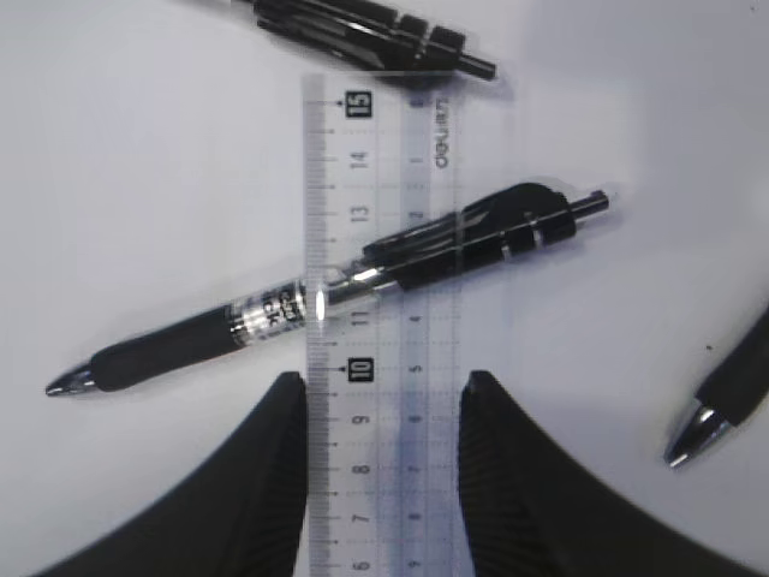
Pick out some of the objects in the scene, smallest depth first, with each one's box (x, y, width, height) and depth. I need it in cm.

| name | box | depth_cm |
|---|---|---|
| black pen | [664, 308, 105, 161] | 13.6 |
| black pen | [46, 184, 563, 213] | 13.7 |
| black pen | [242, 0, 254, 81] | 13.9 |

